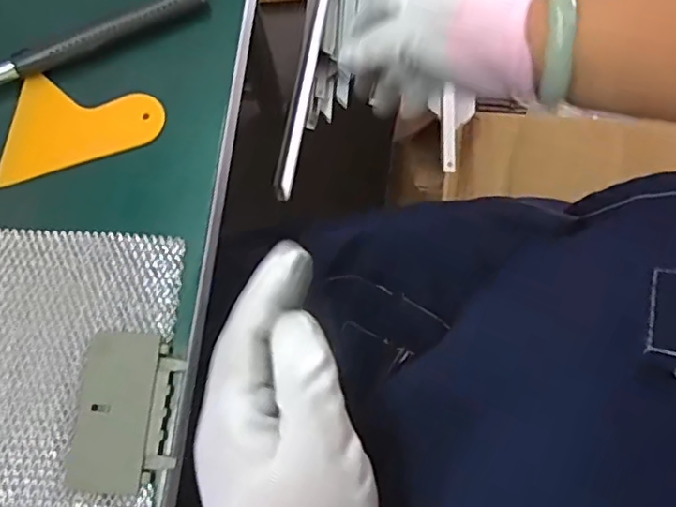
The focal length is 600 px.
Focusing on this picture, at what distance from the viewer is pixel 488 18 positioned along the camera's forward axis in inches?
13.89

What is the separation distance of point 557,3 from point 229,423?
0.945 ft

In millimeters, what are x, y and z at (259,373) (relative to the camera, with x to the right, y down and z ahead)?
(-30, 45, 230)

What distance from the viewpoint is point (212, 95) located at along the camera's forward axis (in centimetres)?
40.7

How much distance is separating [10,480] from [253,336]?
201 millimetres

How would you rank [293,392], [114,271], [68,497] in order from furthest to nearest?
[114,271] → [68,497] → [293,392]

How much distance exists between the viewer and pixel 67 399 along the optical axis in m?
0.345

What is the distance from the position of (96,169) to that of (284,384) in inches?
9.09

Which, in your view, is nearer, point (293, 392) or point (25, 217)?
point (293, 392)

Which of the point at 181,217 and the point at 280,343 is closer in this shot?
the point at 280,343

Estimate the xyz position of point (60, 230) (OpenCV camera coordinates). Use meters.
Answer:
(-0.169, -0.014, 0.366)

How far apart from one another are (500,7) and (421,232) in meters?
0.145

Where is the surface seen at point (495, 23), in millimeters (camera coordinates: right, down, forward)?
(92, -134, 351)

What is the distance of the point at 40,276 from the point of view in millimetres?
363

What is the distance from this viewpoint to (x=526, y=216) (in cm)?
39.8

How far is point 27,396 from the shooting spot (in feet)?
1.136

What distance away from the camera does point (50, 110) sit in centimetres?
40.0

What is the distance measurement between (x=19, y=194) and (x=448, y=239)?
27.2 centimetres

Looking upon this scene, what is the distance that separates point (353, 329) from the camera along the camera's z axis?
413 millimetres

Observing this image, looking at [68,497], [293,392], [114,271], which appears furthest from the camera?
[114,271]

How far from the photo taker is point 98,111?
0.396 metres

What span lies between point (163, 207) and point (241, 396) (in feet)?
0.601

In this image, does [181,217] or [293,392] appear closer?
[293,392]
